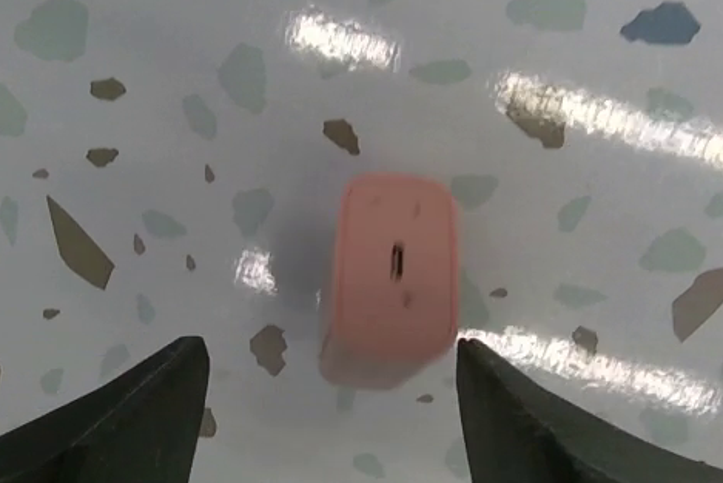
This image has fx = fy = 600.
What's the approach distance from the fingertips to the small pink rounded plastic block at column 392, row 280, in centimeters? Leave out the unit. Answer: 0.7
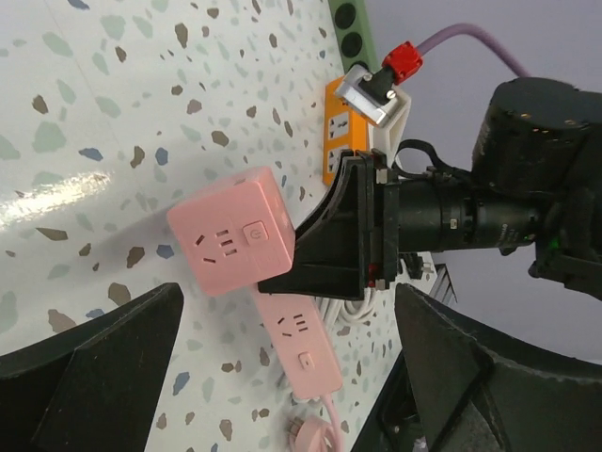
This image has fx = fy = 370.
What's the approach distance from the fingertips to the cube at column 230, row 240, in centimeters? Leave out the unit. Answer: 5.5
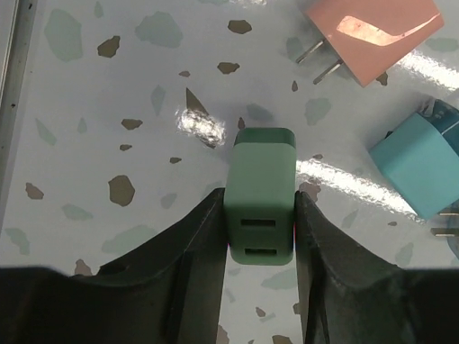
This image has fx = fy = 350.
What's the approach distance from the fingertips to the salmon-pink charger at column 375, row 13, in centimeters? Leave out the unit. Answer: 4.9
